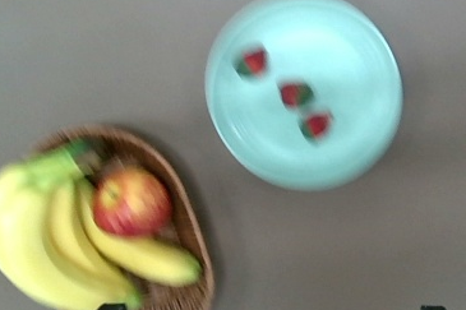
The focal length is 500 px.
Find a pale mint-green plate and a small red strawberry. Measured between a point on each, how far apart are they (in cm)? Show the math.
Pale mint-green plate: at (318, 40), depth ≈ 50.9 cm
Small red strawberry: at (295, 95), depth ≈ 50.7 cm
Gap in the image plane ≈ 6.1 cm
Depth gap = 50.9 - 50.7 = 0.2 cm
Total distance = sqrt(gap in the image plane^2 + depth gap^2) = sqrt(6.1^2 + 0.2^2) = 6.1 cm
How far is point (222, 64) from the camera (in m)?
0.51
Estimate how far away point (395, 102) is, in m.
0.51
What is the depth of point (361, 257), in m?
0.57
